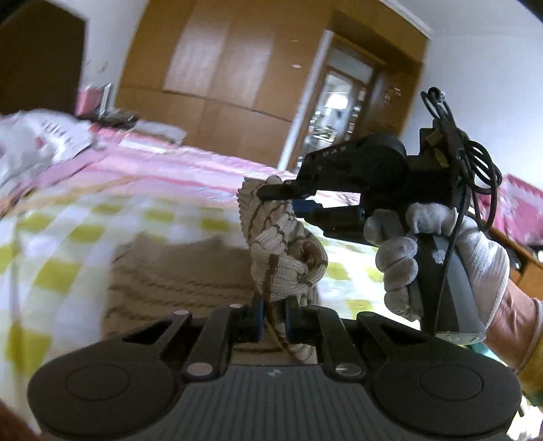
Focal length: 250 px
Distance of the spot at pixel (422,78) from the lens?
Approx. 2.071 m.

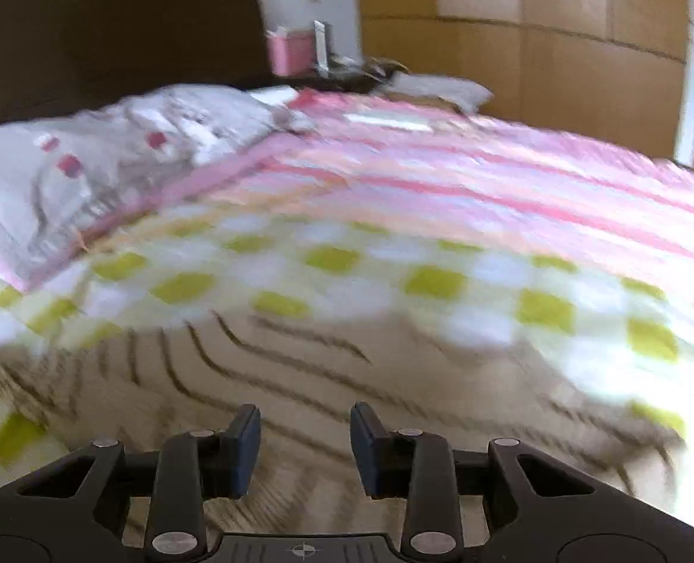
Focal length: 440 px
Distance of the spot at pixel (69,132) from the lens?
Approx. 0.538 m.

